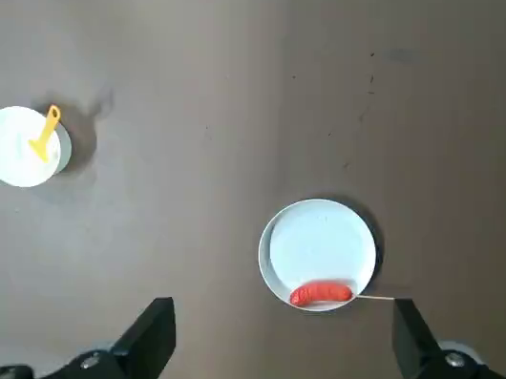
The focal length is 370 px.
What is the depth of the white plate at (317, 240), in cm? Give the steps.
Physical size: about 18.4 cm
Edges: (259, 256), (374, 244)
Apparent size = sqrt((374 - 259)^2 + (256 - 244)^2) = 116 px
Distance from the camera = focal length * physical size / apparent size = 370 * 18.4 / 116 = 58.7 cm
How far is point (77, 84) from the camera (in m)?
0.573
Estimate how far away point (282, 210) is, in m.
0.574
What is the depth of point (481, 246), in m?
0.585
